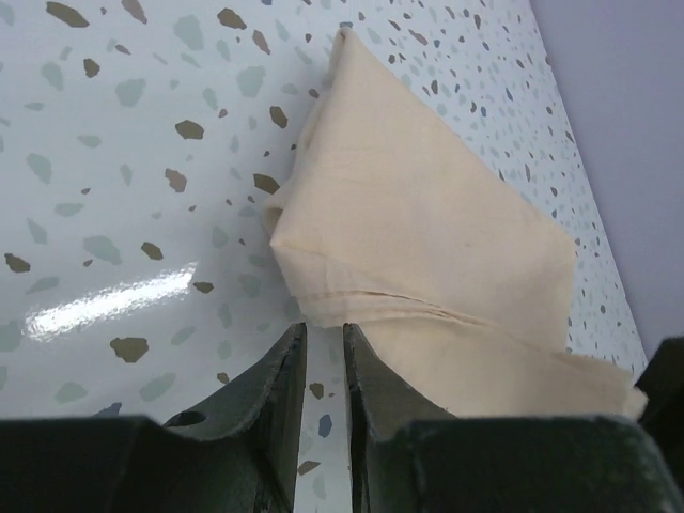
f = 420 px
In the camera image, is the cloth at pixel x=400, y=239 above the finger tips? yes
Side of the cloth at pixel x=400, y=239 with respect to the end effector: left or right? right
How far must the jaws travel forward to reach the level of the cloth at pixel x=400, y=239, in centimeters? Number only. 11.8
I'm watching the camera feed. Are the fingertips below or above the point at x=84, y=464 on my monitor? above
